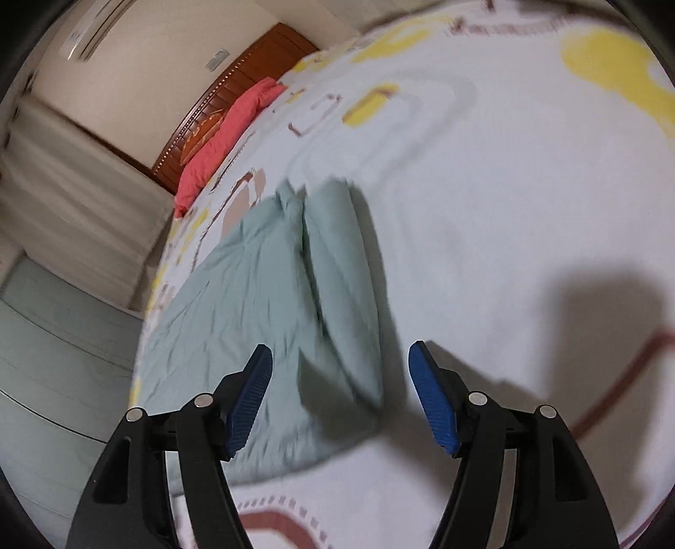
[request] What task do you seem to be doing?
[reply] I seem to be folding or handling a piece of cloth on a bed.
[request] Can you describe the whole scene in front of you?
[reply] A folded pale grey-green cloth lies on a bed covered with a white sheet patterned in yellow, brown and other colours. Two black gripper fingers with blue pads reach in from the bottom of the view. Red and orange pillows rest by a wooden headboard at the far end, with a pale curtain off to the left.
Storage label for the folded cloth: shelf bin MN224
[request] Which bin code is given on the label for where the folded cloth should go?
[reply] The folded cloth should go in bin MN224.
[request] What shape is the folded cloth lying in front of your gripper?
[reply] Roughly rectangular
[request] Let me know the depth of the surface at (344,368). Reply in plain English.
[reply] I'd say 13.3 cm.
[request] What is the depth value of the garment @ (337,262)? Reply in plain English.
[reply] Roughly 16.4 cm from the viewpoint.
[request] For the wooden headboard @ (249,76) and the surface at (344,457), how much farther from the camera is the first? Reply in plain English.
[reply] About 104.5 cm.
